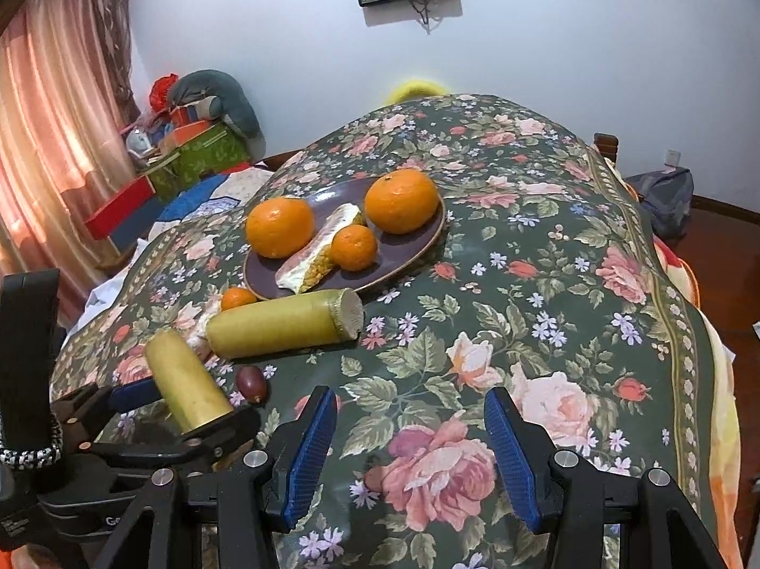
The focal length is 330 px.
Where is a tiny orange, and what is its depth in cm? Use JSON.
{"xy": [353, 248], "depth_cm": 24.0}
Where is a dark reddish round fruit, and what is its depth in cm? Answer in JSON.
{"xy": [252, 386], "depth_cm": 18.0}
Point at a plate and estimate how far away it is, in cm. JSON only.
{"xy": [398, 250], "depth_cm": 27.1}
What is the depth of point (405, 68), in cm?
114.1
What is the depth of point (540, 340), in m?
0.203
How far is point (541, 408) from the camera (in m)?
0.172
